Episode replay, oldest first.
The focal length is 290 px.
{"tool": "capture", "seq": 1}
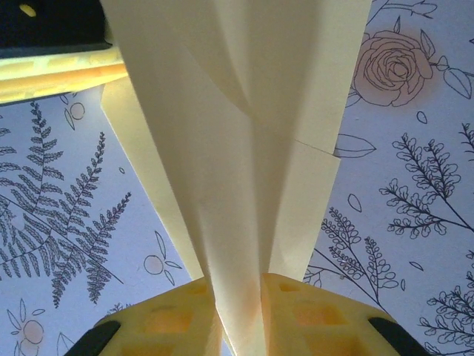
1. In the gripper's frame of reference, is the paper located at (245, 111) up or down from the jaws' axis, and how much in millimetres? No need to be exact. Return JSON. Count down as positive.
{"down_mm": -51}
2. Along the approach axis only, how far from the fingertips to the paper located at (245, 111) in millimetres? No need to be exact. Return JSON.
{"answer_mm": 27}
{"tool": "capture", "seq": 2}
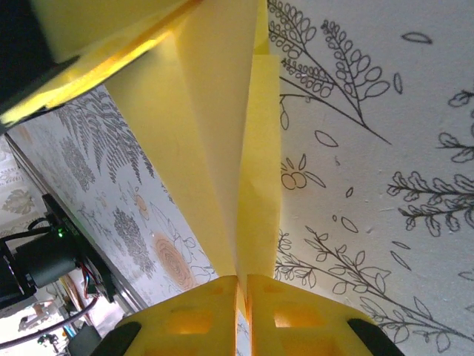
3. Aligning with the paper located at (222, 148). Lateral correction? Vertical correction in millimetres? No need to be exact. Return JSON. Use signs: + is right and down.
{"right_mm": -6, "down_mm": -40}
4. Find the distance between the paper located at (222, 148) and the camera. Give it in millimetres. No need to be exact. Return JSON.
{"answer_mm": 94}
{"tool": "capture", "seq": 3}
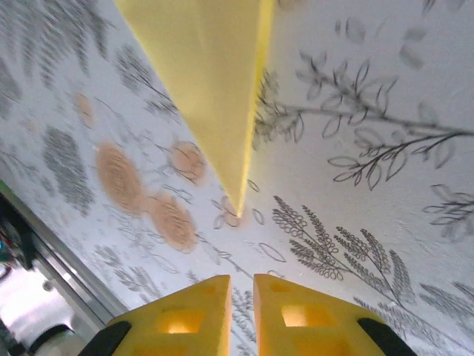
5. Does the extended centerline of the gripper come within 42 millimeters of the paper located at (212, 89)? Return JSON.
{"answer": false}
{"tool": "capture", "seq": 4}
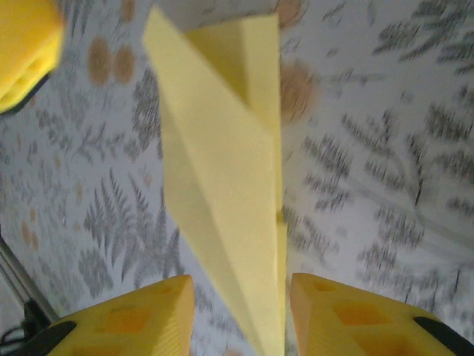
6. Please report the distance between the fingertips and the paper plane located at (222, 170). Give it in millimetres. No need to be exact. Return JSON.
{"answer_mm": 68}
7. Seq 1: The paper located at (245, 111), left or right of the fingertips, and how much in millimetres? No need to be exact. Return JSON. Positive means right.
{"right_mm": 1}
